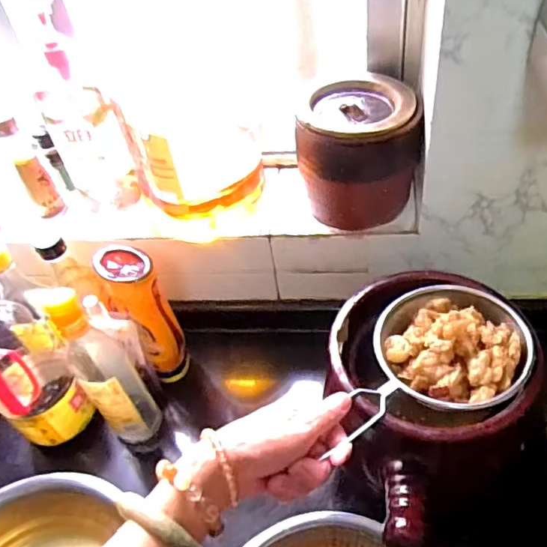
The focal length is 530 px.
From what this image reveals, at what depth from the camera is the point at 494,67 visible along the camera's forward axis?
49.6 cm

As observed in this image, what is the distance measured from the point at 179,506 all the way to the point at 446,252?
0.460m

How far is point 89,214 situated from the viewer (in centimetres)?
77.8

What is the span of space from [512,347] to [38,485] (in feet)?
1.689

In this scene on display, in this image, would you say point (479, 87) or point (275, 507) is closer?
point (479, 87)

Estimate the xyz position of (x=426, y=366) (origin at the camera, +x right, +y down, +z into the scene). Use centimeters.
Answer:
(14.0, 8.5, 47.9)

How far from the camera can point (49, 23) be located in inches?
23.69

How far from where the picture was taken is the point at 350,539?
0.551m

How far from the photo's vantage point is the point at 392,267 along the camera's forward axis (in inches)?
27.52

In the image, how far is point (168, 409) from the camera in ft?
2.516

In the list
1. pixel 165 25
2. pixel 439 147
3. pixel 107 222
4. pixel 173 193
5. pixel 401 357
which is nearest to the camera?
pixel 401 357

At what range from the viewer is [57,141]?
0.678 m

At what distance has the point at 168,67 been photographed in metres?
0.686

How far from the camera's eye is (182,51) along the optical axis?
699 mm

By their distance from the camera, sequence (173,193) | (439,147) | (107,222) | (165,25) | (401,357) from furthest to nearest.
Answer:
(107,222), (165,25), (173,193), (439,147), (401,357)

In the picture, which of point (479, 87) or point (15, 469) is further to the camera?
point (15, 469)

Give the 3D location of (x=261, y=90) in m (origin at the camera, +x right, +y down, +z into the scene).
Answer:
(-0.016, -0.258, 0.749)

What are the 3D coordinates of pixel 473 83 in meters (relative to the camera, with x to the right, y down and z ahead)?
(0.192, -0.182, 0.508)

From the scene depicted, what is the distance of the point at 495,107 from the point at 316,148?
202 millimetres

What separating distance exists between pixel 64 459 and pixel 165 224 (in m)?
0.380

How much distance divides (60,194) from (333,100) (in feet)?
1.334

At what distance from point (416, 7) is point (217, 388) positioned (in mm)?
559

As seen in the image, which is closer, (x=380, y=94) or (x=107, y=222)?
(x=380, y=94)
